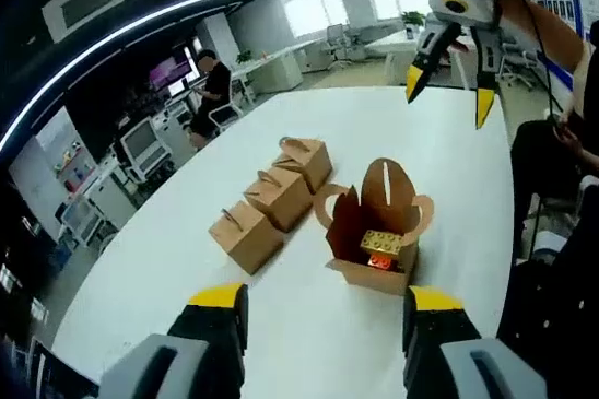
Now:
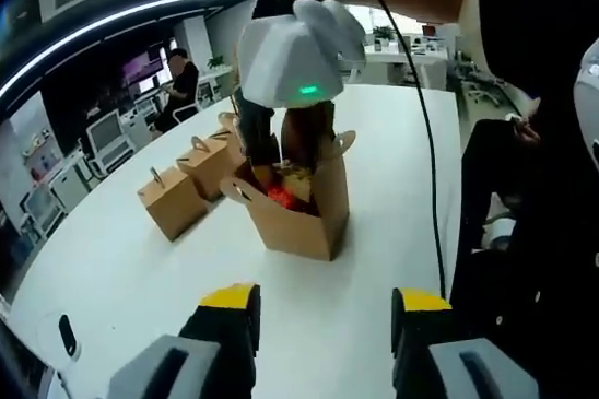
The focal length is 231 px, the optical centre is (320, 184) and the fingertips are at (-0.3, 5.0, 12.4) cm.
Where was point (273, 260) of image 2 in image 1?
[352, 294]
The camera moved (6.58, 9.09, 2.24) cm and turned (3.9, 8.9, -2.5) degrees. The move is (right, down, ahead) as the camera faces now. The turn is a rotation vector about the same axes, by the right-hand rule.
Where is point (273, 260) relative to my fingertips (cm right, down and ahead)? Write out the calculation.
Same point in image 1: (352, 294)
Lens distortion: too large to triangulate
Estimated depth ≈ 29.4 cm
Right of the camera ≈ -6.2 cm
Down from the camera ≈ 10.2 cm
Offset = (right, down, depth) - fingertips = (-6.2, 10.2, 29.4) - (-0.3, 5.0, 12.4) = (-5.9, 5.2, 17.0) cm
Between the fingers? no
